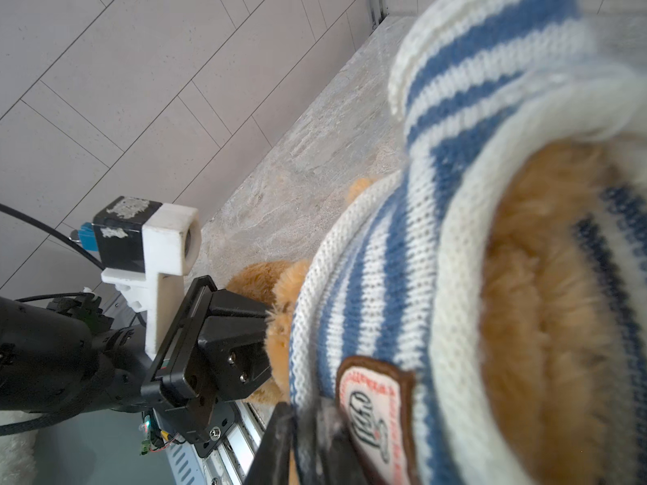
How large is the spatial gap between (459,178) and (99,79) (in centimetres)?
57.0

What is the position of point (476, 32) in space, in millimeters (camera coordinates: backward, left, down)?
(-67, -33, -43)

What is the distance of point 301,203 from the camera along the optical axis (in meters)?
0.486

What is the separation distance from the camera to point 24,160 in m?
0.389

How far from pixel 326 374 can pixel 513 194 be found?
2.41 inches

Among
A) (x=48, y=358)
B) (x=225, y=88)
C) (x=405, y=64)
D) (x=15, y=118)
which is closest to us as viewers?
(x=405, y=64)

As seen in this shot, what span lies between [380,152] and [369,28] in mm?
421

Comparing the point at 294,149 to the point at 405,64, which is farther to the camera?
the point at 294,149

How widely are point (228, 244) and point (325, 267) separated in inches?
17.86

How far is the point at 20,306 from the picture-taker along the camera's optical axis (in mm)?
140

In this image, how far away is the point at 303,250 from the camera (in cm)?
43.6

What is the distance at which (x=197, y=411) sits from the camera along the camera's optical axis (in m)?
0.158

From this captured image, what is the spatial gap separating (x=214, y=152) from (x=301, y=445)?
1.988ft

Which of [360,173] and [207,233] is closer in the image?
[360,173]

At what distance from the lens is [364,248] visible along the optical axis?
7.9 cm

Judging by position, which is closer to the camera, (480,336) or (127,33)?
(480,336)

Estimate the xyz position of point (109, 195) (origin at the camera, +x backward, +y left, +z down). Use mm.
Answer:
(-483, 404, -82)

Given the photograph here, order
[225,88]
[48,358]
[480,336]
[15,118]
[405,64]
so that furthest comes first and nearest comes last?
[225,88] → [15,118] → [48,358] → [405,64] → [480,336]

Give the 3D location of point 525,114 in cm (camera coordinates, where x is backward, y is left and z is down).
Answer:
(-5.5, -3.6, -2.1)

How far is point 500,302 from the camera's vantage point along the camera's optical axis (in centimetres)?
6.1

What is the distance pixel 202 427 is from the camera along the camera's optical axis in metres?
0.161

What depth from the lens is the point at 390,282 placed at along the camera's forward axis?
6.6cm

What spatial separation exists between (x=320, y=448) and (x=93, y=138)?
1.896 feet
